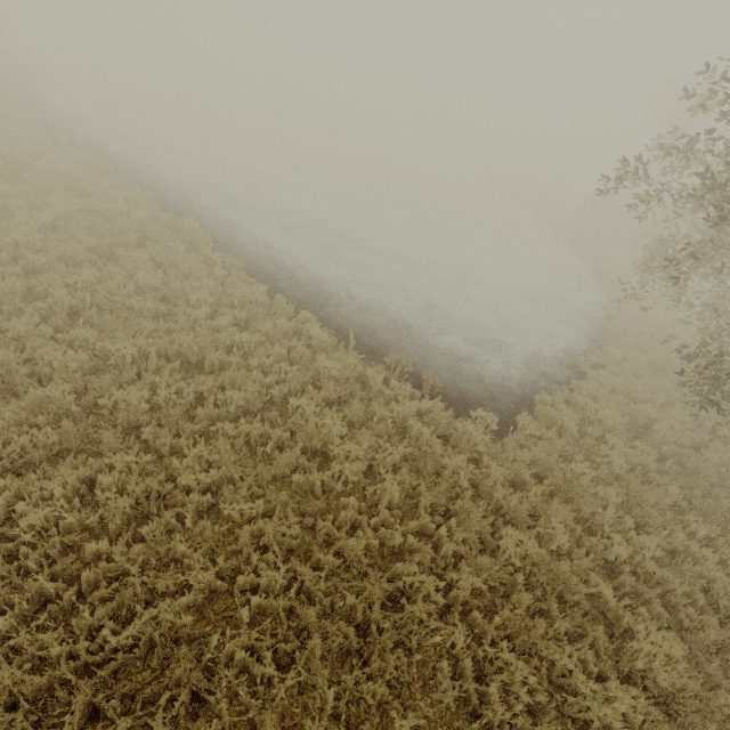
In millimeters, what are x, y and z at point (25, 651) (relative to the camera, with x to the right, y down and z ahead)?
(-3090, 2613, 3324)

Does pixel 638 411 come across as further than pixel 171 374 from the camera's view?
Yes

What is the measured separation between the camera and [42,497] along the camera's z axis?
4.39 m

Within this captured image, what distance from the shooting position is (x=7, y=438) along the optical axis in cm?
483

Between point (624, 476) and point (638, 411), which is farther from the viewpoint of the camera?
point (638, 411)

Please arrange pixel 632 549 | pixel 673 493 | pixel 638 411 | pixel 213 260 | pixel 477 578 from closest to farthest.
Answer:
1. pixel 477 578
2. pixel 632 549
3. pixel 673 493
4. pixel 638 411
5. pixel 213 260

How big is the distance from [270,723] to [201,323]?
262 inches

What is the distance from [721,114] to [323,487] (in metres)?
9.57

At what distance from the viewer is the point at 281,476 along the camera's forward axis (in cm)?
567

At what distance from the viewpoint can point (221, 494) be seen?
17.1 feet

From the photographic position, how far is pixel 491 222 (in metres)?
26.5

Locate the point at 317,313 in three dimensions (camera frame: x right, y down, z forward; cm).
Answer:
(-127, -139, 977)

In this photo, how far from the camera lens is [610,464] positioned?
23.9 ft

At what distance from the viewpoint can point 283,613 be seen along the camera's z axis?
3.94 metres

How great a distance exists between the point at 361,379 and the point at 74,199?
32.1 feet

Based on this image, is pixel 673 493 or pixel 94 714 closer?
pixel 94 714

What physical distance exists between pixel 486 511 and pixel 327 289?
24.9 ft

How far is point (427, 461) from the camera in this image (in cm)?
624

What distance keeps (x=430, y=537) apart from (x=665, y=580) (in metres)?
3.79

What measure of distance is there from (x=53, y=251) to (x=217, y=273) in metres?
3.29

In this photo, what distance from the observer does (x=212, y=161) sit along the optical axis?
19.3 m

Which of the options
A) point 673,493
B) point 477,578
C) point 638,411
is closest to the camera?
point 477,578

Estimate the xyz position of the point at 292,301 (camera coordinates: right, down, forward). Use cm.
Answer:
(-196, -172, 989)
